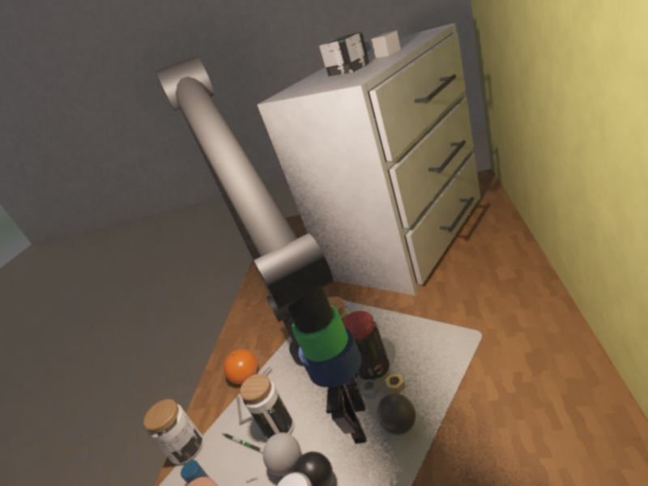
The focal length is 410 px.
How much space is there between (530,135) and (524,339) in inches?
17.05

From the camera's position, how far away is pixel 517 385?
0.725 m

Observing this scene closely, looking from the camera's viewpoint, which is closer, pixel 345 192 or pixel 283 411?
pixel 283 411

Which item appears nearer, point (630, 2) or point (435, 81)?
point (630, 2)

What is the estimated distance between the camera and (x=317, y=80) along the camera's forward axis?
3.166ft

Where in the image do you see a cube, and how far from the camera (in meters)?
(385, 44), 0.933 meters

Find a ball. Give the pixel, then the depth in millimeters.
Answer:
(281, 454), 687 millimeters

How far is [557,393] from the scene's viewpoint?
692mm

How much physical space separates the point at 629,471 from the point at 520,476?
14.1 cm

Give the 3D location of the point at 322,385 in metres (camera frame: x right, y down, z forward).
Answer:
(-0.001, 0.170, 0.492)

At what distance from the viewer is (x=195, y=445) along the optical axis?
804mm

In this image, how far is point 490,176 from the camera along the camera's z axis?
54.72 inches

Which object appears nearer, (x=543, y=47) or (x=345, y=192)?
(x=543, y=47)

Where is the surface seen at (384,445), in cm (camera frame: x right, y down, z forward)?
(10.3, 34.8, 70.7)

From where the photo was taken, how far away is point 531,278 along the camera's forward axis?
933 millimetres

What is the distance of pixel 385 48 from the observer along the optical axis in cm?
93.9

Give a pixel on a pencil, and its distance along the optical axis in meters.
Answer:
(243, 442), 0.794 meters

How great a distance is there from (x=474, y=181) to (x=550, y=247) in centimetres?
34.6

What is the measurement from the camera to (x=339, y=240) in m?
1.050

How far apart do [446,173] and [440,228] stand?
5.52 inches

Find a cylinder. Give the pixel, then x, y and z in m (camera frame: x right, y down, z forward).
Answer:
(192, 471), at (-0.228, 0.396, 0.715)
